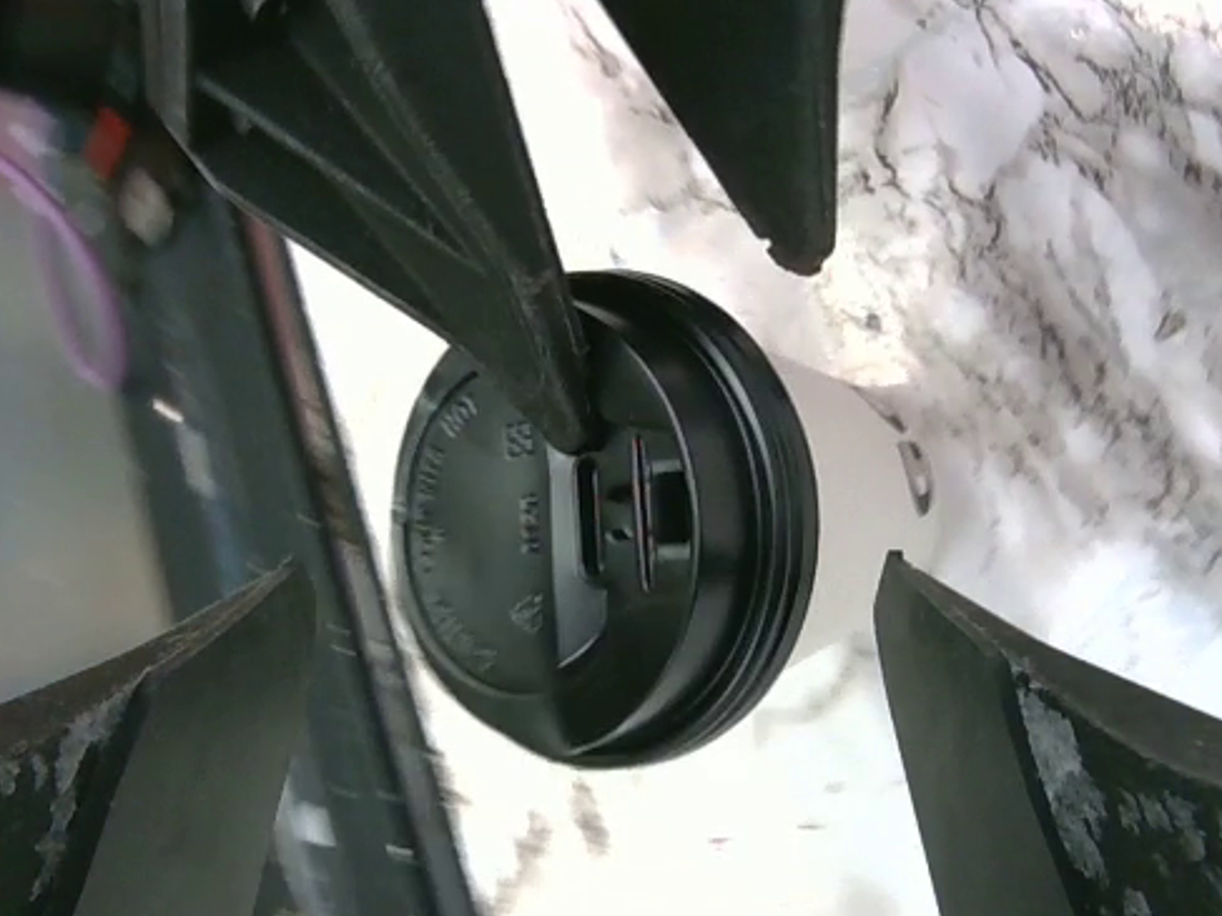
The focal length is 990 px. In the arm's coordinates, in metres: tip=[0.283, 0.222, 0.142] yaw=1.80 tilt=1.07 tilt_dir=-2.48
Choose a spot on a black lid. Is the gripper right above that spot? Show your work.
Black lid: pixel (608, 598)
Going straight down, the gripper lands at: (634, 590)
Gap right in the image ~ -0.006 m
Gap up in the image ~ -0.002 m
Image right, in the arm's axes = (cos(yaw), sin(yaw)) = (cos(1.80), sin(1.80)) = (-0.227, 0.974)
Image up, in the arm's axes = (-sin(yaw), cos(yaw)) = (-0.974, -0.227)
Move = gap right * image right + gap up * image up = -0.006 * (-0.227, 0.974) + (-0.002) * (-0.974, -0.227) = (0.003, -0.005) m
New position = tip + move = (0.283, 0.222) + (0.003, -0.005) = (0.286, 0.217) m
Length of the move = sqrt(0.003**2 + (-0.005)**2) = 0.006 m
Lined up (within 0.02 m)? 0.006 < 0.02, so yes
